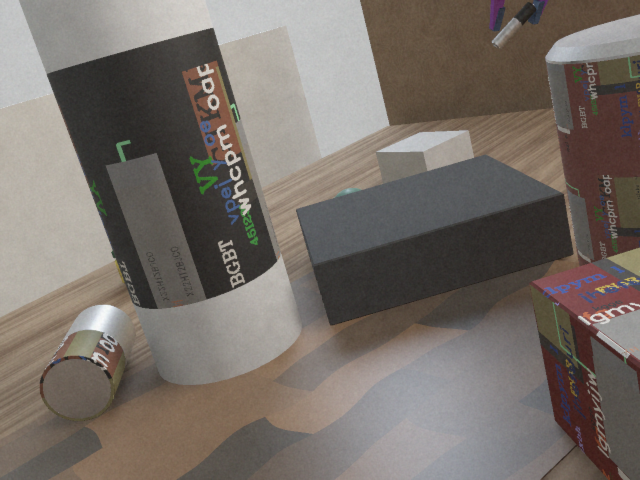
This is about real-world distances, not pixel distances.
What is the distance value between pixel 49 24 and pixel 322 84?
307.6 centimetres

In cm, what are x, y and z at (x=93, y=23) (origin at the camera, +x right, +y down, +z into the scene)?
(-8.9, -8.5, 27.9)

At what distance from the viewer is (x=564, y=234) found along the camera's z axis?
35.1 centimetres

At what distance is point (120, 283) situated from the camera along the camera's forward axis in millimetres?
518

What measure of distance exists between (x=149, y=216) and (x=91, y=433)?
0.099m

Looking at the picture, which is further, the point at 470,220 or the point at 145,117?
the point at 470,220

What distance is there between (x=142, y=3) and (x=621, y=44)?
0.178 metres

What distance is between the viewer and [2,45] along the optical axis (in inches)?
110.64

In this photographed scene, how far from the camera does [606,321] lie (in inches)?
7.29

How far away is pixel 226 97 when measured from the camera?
0.315m

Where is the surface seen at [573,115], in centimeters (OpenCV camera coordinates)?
(9.2, -4.5, 25.8)

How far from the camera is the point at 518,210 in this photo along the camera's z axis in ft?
1.132

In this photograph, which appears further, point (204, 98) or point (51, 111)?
point (51, 111)

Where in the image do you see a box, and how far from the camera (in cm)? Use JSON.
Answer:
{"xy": [431, 235], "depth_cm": 34.4}

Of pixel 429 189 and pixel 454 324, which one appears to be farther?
pixel 429 189

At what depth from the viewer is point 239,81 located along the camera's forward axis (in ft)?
2.743

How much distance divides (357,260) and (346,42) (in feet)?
10.141

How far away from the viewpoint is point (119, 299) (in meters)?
0.484
